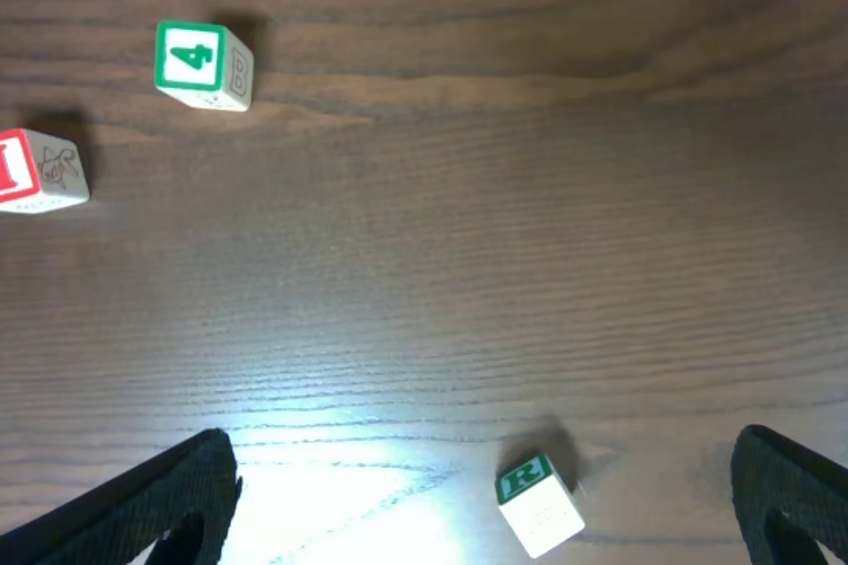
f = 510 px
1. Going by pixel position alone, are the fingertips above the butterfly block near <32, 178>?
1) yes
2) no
2
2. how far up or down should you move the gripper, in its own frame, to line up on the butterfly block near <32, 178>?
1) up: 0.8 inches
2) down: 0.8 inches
1
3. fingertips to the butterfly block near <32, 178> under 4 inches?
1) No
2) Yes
1
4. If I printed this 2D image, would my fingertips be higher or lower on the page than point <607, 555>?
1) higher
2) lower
1
